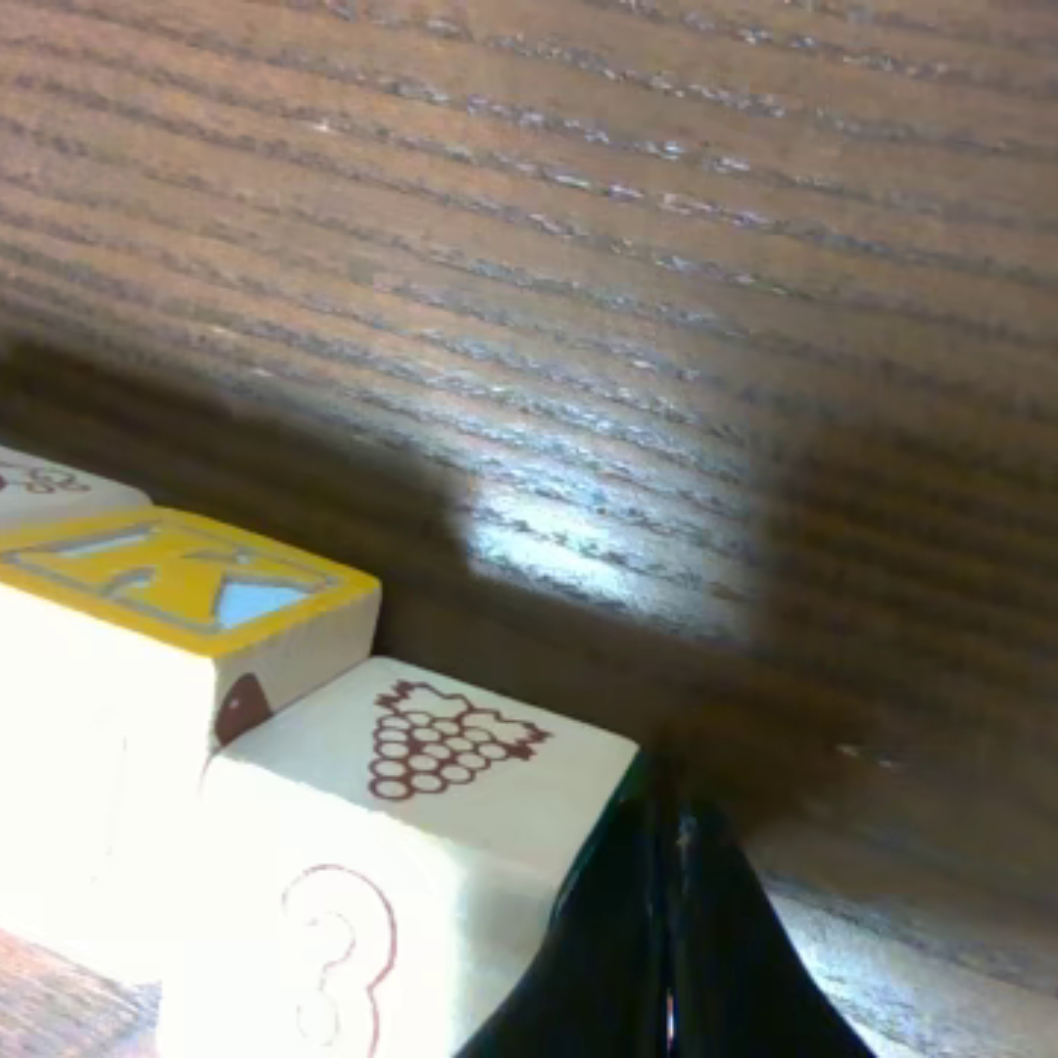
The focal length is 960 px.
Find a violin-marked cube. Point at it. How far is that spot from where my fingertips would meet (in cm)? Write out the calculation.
Where the fingertips would meet: at (644, 875), depth ≈ 9.5 cm
Violin-marked cube: at (130, 630), depth ≈ 7.6 cm
Ahead = object depth - fingertip depth = 7.6 - 9.5 = -1.9 cm
Right of the fingertips ≈ -4.1 cm
Down from the fingertips ≈ -2.6 cm
Straight-line distance = sqrt(ahead^2 + right^2 + down^2) = sqrt((-1.9)^2 + (-4.1)^2 + (-2.6)^2) = 5.2 cm
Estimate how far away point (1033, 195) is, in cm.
8.3
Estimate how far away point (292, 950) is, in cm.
7.7
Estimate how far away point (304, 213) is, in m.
0.097
